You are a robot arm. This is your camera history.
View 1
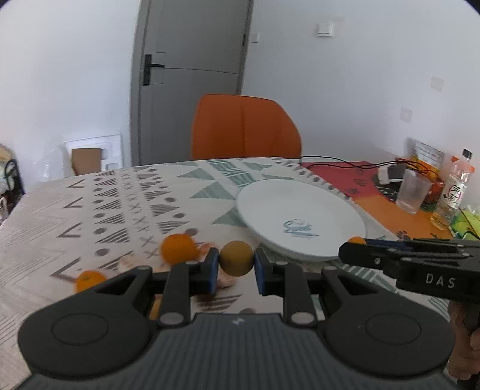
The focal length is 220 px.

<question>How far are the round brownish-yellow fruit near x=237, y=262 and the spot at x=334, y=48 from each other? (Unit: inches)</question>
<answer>Estimated: 46.5 inches.</answer>
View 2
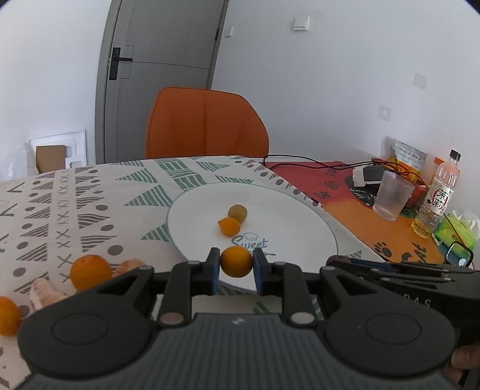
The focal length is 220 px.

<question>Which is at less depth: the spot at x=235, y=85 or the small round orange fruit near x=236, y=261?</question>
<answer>The small round orange fruit near x=236, y=261 is in front.</answer>
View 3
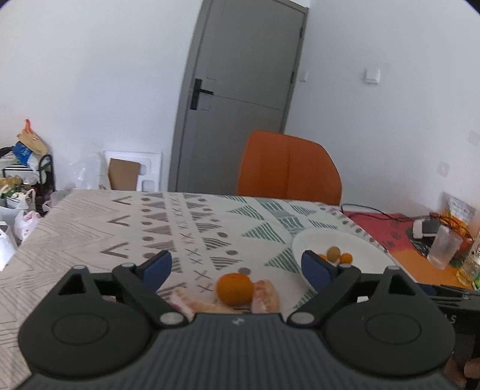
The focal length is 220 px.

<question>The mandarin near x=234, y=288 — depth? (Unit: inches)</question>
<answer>9.1 inches, roughly.</answer>
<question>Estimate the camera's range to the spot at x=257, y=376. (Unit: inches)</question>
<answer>About 1.5 inches.</answer>
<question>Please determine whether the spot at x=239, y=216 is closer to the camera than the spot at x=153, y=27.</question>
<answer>Yes.</answer>
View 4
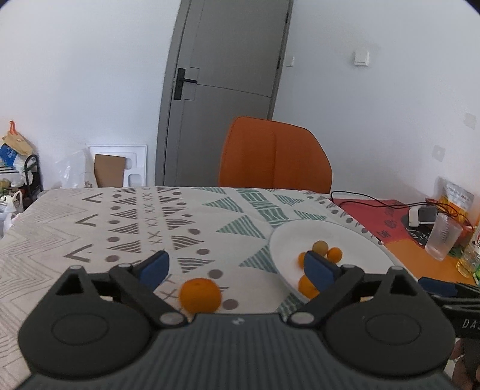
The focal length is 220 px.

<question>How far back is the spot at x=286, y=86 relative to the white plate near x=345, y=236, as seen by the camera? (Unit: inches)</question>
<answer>It's 45.6 inches farther away.</answer>
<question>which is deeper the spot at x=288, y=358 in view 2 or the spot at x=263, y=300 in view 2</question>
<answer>Probably the spot at x=263, y=300 in view 2.</answer>
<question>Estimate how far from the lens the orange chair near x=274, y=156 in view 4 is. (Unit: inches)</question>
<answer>I'd say 32.3 inches.</answer>
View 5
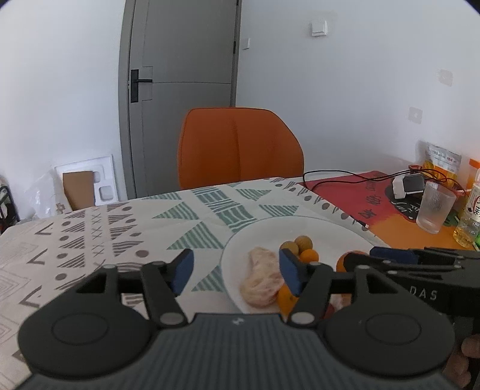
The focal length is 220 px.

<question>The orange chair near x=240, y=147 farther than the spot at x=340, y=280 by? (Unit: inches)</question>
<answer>Roughly 26.8 inches.</answer>
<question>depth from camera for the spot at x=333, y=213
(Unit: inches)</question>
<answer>It's about 15.1 inches away.</answer>
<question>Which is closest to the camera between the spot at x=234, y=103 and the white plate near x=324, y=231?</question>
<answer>Pretty sure it's the white plate near x=324, y=231.</answer>
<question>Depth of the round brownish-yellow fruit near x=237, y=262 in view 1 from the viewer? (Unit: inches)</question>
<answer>Somewhere near 5.3 inches.</answer>
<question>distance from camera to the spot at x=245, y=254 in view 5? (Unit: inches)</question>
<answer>I'd estimate 10.1 inches.</answer>
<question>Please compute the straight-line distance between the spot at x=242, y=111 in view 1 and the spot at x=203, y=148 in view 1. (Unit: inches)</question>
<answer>The distance is about 10.1 inches.</answer>
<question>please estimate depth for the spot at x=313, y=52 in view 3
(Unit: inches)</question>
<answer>About 53.3 inches from the camera.</answer>
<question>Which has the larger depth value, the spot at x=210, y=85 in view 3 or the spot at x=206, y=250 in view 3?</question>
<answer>It's the spot at x=210, y=85 in view 3.</answer>
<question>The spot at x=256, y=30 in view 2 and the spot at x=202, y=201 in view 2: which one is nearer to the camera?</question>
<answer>Pretty sure it's the spot at x=202, y=201 in view 2.</answer>
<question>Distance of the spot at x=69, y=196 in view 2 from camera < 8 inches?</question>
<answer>No.</answer>
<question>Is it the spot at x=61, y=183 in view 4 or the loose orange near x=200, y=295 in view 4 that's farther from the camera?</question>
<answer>The more distant is the spot at x=61, y=183 in view 4.</answer>
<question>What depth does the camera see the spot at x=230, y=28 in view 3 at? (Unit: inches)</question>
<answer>50.8 inches from the camera.</answer>
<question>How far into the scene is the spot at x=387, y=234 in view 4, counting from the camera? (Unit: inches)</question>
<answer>I'd estimate 17.8 inches.</answer>
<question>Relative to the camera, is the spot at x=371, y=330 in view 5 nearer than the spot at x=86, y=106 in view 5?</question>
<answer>Yes.</answer>
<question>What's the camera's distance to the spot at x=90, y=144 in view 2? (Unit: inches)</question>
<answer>Maybe 50.5 inches.</answer>
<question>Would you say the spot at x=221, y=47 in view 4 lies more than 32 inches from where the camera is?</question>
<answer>Yes.</answer>
